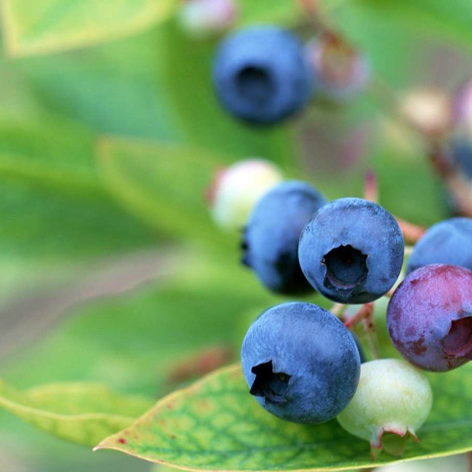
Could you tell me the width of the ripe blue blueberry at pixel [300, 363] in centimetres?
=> 1.4
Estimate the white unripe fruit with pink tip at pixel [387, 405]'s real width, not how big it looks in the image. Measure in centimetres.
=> 1.2
